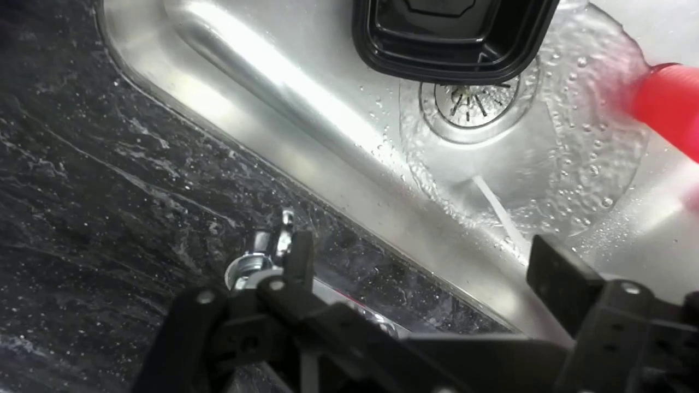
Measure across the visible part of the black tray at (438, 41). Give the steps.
True size ~ 14.4 cm
Edge pixels: (354, 42), (540, 42)
Size in pixels = 540 - 354 = 186 px
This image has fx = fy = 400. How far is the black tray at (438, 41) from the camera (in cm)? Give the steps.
Depth = focal length * true size / size in pixels = 400 * 14.4 / 186 = 31.0 cm
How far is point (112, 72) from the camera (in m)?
0.209
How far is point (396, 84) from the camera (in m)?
0.369
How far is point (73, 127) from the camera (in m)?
0.223
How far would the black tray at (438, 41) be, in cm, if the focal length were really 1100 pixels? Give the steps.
Depth = focal length * true size / size in pixels = 1100 * 14.4 / 186 = 85.2 cm
